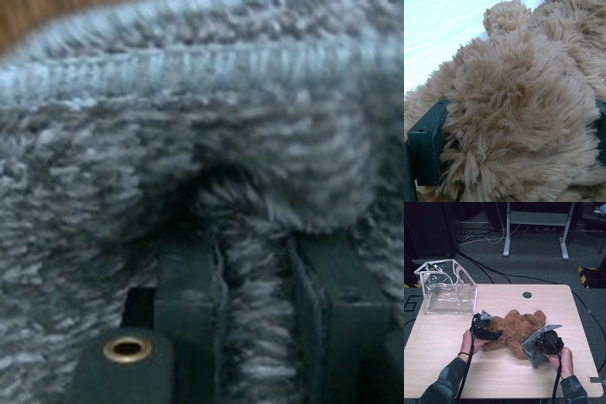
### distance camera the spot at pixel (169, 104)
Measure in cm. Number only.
7.9

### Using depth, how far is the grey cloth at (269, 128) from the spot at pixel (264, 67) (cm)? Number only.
0.8

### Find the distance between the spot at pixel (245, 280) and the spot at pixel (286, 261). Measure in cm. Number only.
0.7

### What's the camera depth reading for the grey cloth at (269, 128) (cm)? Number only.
8.0

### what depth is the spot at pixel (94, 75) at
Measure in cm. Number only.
7.9

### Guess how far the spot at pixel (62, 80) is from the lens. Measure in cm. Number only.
7.9

